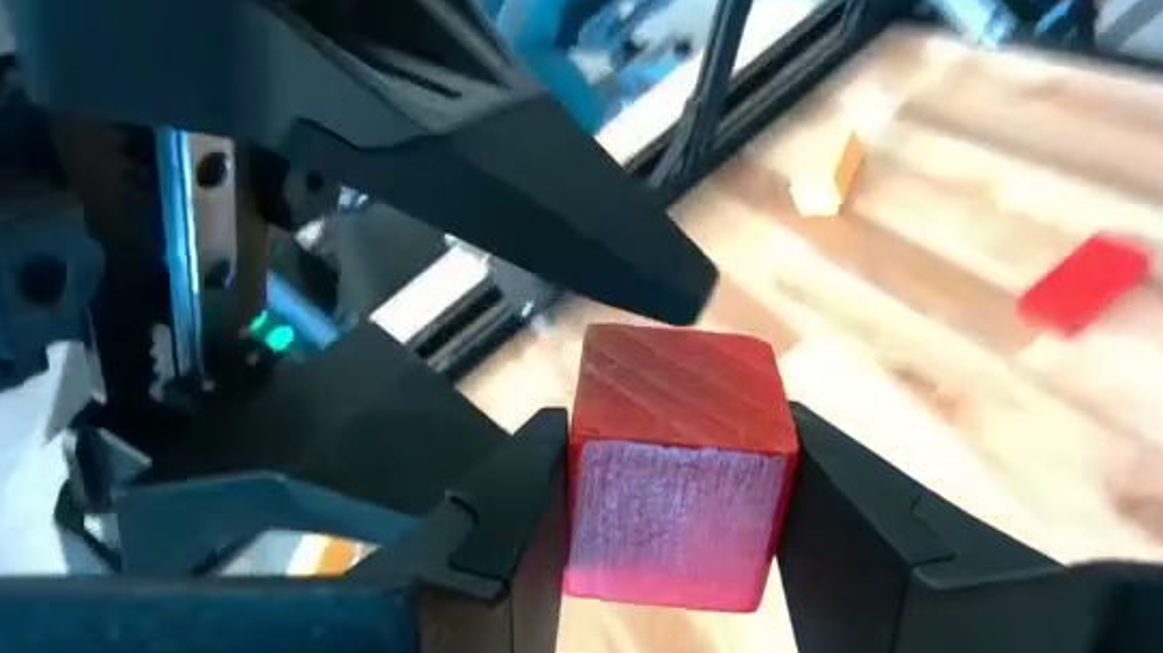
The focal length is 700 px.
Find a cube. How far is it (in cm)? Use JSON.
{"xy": [682, 447], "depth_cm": 8.7}
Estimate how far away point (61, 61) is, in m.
0.093
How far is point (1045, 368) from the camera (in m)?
0.365
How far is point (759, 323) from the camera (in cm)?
47.8
